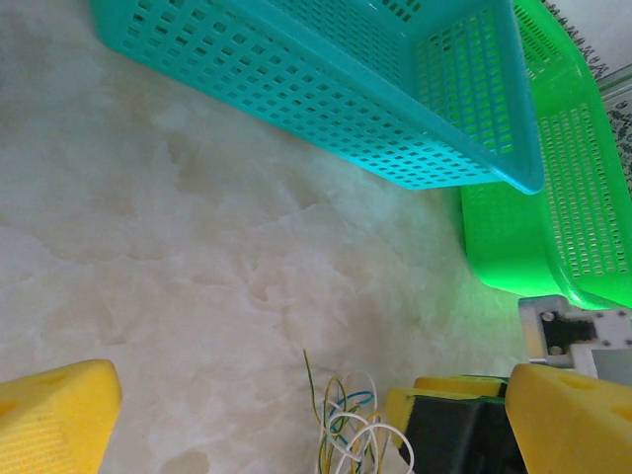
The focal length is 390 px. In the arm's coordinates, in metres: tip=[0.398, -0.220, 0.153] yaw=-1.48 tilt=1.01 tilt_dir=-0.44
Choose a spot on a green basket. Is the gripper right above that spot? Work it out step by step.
Green basket: at (551, 234)
Where the gripper would land: (140, 383)
Gap right in the picture ≈ 0.267 m
Gap up in the picture ≈ 0.114 m
Picture right, in the arm's axes = (cos(yaw), sin(yaw)) = (cos(-1.48), sin(-1.48)) = (0.091, -0.996)
Picture up, in the arm's axes = (-sin(yaw), cos(yaw)) = (0.996, 0.091)
Move = gap right · picture right + gap up · picture up = 0.267 · (0.091, -0.996) + 0.114 · (0.996, 0.091) = (0.138, -0.256) m
New position = tip + move = (0.398, -0.220) + (0.138, -0.256) = (0.536, -0.476) m
Distance to move = √(0.138² + (-0.256)²) = 0.291 m
Lined up (within 0.02 m)? 0.291 ≥ 0.02, so no
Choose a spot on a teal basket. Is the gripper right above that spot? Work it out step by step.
Teal basket: at (373, 76)
Where the gripper would land: (140, 383)
Gap right in the picture ≈ 0.057 m
Gap up in the picture ≈ 0.145 m
Picture right, in the arm's axes = (cos(yaw), sin(yaw)) = (cos(-1.48), sin(-1.48)) = (0.091, -0.996)
Picture up, in the arm's axes = (-sin(yaw), cos(yaw)) = (0.996, 0.091)
Move = gap right · picture right + gap up · picture up = 0.057 · (0.091, -0.996) + 0.145 · (0.996, 0.091) = (0.150, -0.044) m
New position = tip + move = (0.398, -0.220) + (0.150, -0.044) = (0.548, -0.264) m
Distance to move = √(0.150² + (-0.044)²) = 0.156 m
Lined up (within 0.02 m)? 0.156 ≥ 0.02, so no
